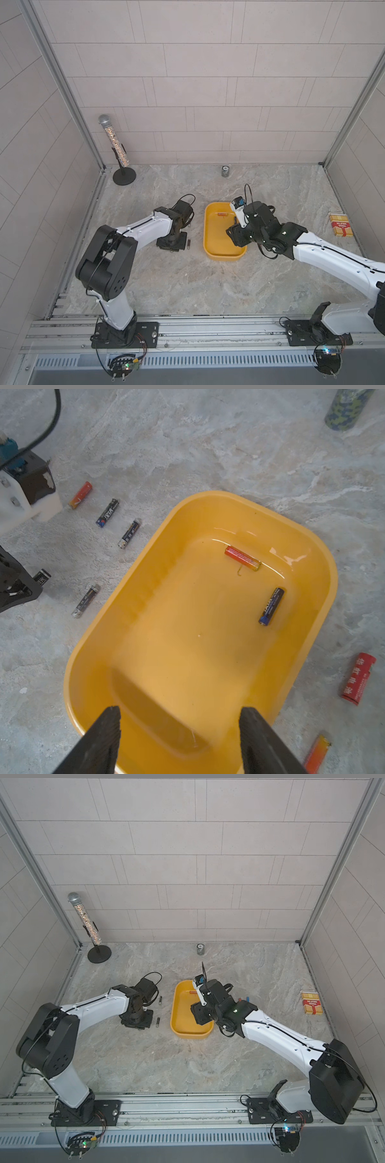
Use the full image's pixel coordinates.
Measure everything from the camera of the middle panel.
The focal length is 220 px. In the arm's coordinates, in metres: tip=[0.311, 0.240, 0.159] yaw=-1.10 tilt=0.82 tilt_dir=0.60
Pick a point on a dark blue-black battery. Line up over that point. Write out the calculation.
Dark blue-black battery: pixel (271, 606)
Spot straight below the gripper: (197, 693)
Gap right in the image ~ 0.084 m
Gap up in the image ~ 0.085 m
Image right, in the arm's axes = (cos(yaw), sin(yaw)) = (cos(-1.10), sin(-1.10)) = (0.454, -0.891)
Image up, in the arm's axes = (-sin(yaw), cos(yaw)) = (0.891, 0.454)
Move = gap right * image right + gap up * image up = 0.084 * (0.454, -0.891) + 0.085 * (0.891, 0.454) = (0.114, -0.036) m
New position = tip + move = (0.311, 0.240) + (0.114, -0.036) = (0.425, 0.204) m
Length of the move = sqrt(0.114**2 + (-0.036)**2) = 0.120 m
Lined up before moving (within 0.02 m)? 0.120 >= 0.02, so no
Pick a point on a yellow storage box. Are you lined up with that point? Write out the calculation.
Yellow storage box: pixel (327, 575)
Spot straight below the gripper: (197, 693)
Gap right in the image ~ 0.119 m
Gap up in the image ~ 0.094 m
Image right, in the arm's axes = (cos(yaw), sin(yaw)) = (cos(-1.10), sin(-1.10)) = (0.454, -0.891)
Image up, in the arm's axes = (-sin(yaw), cos(yaw)) = (0.891, 0.454)
Move = gap right * image right + gap up * image up = 0.119 * (0.454, -0.891) + 0.094 * (0.891, 0.454) = (0.138, -0.063) m
New position = tip + move = (0.311, 0.240) + (0.138, -0.063) = (0.449, 0.177) m
Length of the move = sqrt(0.138**2 + (-0.063)**2) = 0.152 m
Lined up (within 0.02 m)? 0.152 >= 0.02, so no
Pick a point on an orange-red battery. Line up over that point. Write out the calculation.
Orange-red battery: pixel (243, 558)
Spot straight below the gripper: (197, 693)
Gap right in the image ~ 0.057 m
Gap up in the image ~ 0.140 m
Image right, in the arm's axes = (cos(yaw), sin(yaw)) = (cos(-1.10), sin(-1.10)) = (0.454, -0.891)
Image up, in the arm's axes = (-sin(yaw), cos(yaw)) = (0.891, 0.454)
Move = gap right * image right + gap up * image up = 0.057 * (0.454, -0.891) + 0.140 * (0.891, 0.454) = (0.151, 0.013) m
New position = tip + move = (0.311, 0.240) + (0.151, 0.013) = (0.462, 0.253) m
Length of the move = sqrt(0.151**2 + 0.013**2) = 0.152 m
Lined up before moving (within 0.02 m)? 0.152 >= 0.02, so no
